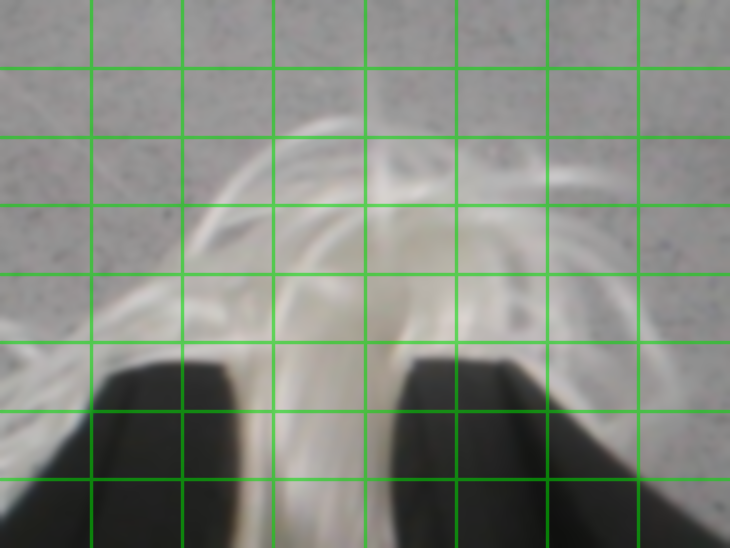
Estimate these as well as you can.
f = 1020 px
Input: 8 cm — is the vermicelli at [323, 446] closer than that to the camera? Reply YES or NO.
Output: NO.
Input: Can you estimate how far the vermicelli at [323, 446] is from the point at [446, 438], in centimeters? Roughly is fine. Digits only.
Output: 6
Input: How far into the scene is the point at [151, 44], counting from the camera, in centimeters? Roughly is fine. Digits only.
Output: 42
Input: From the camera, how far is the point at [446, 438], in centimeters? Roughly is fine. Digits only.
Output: 10
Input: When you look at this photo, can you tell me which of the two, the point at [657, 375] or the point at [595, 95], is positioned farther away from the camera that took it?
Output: point at [595, 95]
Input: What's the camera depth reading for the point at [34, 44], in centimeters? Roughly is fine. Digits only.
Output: 42
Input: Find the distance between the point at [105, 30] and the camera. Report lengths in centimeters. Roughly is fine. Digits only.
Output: 42
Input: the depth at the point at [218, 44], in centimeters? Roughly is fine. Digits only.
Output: 42
